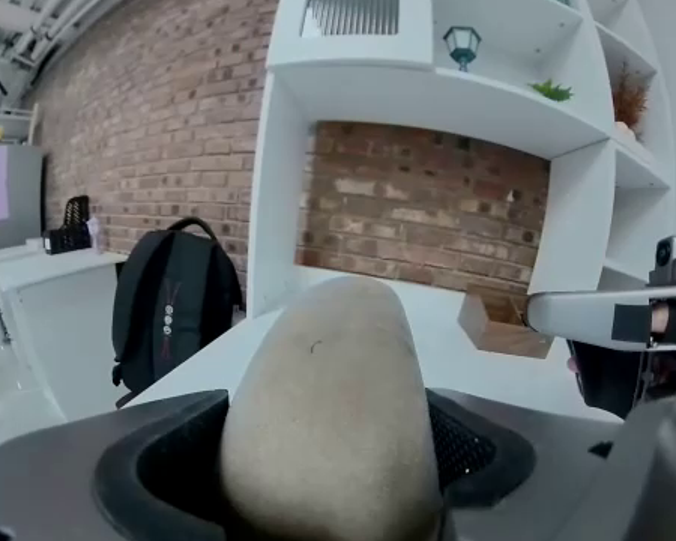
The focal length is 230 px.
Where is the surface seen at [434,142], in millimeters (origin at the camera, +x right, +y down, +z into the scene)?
(288, -379, 603)

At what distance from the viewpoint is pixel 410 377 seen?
0.074 m

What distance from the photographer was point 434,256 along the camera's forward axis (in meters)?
0.669

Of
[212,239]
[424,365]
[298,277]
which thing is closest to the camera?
[424,365]

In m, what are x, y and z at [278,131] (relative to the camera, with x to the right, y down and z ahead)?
(-0.117, -0.287, 0.417)

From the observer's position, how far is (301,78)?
376mm

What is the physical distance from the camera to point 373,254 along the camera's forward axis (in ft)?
2.281

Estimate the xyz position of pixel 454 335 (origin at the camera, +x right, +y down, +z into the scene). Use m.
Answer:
(0.286, 0.157, 0.514)

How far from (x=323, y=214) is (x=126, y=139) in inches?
41.49

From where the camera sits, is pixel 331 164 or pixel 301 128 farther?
pixel 331 164

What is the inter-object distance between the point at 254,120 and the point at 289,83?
0.341 m

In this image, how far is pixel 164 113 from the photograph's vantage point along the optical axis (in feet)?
2.273

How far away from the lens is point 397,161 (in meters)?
0.631

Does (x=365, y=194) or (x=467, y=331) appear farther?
(x=365, y=194)

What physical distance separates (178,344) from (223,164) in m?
0.613

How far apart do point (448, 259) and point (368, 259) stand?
0.245m

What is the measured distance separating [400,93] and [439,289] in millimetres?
486

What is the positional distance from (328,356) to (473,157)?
0.759 m

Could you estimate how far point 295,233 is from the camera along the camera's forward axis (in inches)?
24.55

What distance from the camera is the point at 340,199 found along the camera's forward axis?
677 millimetres

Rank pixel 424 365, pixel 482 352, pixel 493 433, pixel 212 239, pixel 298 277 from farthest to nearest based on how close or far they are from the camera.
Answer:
pixel 298 277
pixel 212 239
pixel 482 352
pixel 424 365
pixel 493 433

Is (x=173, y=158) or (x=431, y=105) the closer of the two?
(x=431, y=105)

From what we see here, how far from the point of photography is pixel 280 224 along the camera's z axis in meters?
0.516
